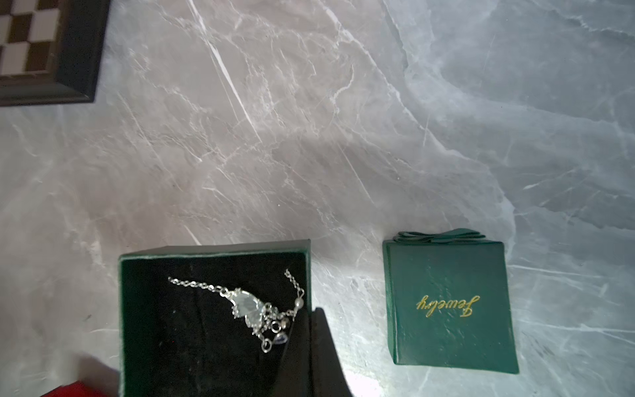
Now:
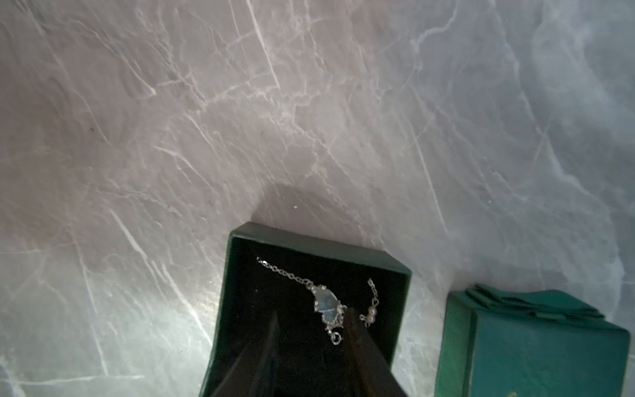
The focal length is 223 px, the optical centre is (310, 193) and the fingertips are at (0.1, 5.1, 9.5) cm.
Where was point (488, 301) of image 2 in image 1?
[398, 238]
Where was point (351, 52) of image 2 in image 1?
[297, 114]
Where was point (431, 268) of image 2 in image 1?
[367, 228]
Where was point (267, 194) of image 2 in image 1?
[262, 201]
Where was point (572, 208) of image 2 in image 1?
[459, 171]
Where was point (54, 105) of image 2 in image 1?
[157, 178]
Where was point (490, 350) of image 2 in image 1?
[403, 269]
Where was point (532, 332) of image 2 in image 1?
[430, 253]
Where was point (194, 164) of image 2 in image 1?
[223, 192]
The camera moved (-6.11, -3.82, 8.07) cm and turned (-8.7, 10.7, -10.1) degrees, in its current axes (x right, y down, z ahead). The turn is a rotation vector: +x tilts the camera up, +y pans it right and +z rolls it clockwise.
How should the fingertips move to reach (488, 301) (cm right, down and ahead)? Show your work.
Same point in image 1: (398, 238)
Lens distortion: small
With the camera's turn undone = (398, 238) rotated by (8.7, -10.7, 10.1) degrees = (346, 212)
Disparity in x = 346 - 488 = -142 px
Pixels from centre = 346 - 310 = 36 px
Depth = (focal length · move right - pixels from centre · move ahead) / disparity = (223 · (-6.11) - 36 · 8.07) / (-142) = (-1362.53 - 290.52) / (-142) = -1653.05 / (-142) = 11.6 cm
Right of the camera ≈ 9.3 cm
Down from the camera ≈ 5.3 cm
From the fingertips = (right, down, depth) - fingertips = (9.3, 5.3, 11.6) - (0.1, 5.1, 9.5) = (9.2, 0.2, 2.1) cm
Is that point where the fingertips would close? no
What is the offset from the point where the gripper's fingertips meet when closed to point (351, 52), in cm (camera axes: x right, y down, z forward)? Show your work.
Same point in image 1: (297, 114)
Lens distortion: small
With the camera's turn undone = (297, 114) rotated by (8.7, -10.7, 10.1) degrees = (271, 66)
Disparity in x = 271 - 351 = -80 px
Pixels from centre = 271 - 310 = -39 px
Depth = (focal length · move right - pixels from centre · move ahead) / disparity = (223 · (-6.11) - (-39) · 8.07) / (-80) = (-1362.53 - (-314.73)) / (-80) = -1047.8 / (-80) = 13.1 cm
Right of the camera ≈ 2.4 cm
Down from the camera ≈ -7.8 cm
From the fingertips = (right, down, depth) - fingertips = (2.4, -7.8, 13.1) - (0.1, 5.1, 9.5) = (2.3, -12.9, 3.6) cm
Is that point where the fingertips would close? no
